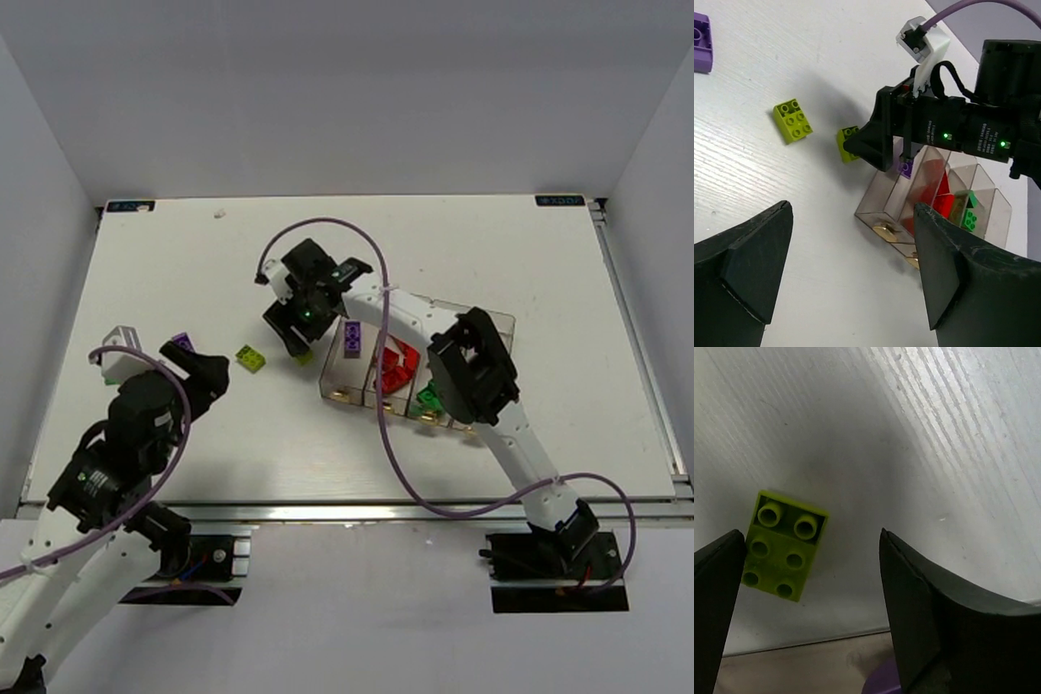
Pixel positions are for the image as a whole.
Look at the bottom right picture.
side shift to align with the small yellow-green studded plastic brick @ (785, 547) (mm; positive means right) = -11
